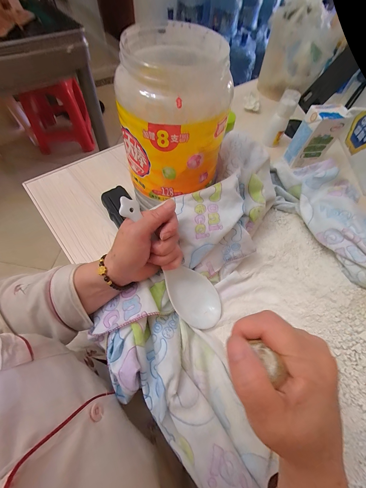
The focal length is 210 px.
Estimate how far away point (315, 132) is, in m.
0.391
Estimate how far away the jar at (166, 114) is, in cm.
29.7
